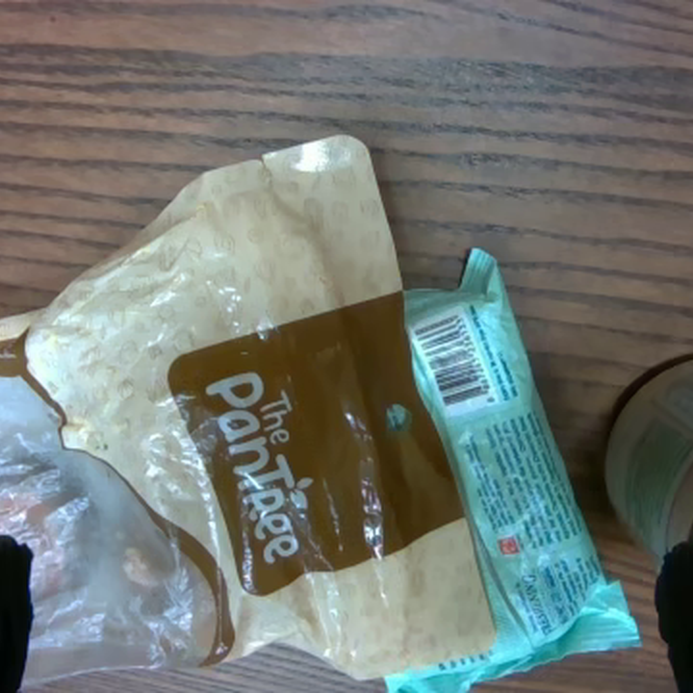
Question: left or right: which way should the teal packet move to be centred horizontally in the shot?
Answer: left

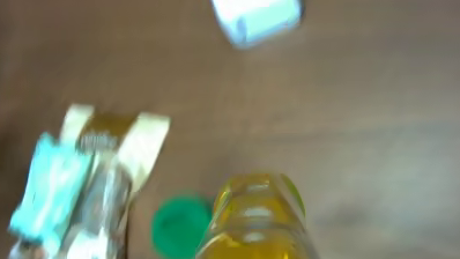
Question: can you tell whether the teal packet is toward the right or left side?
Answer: left

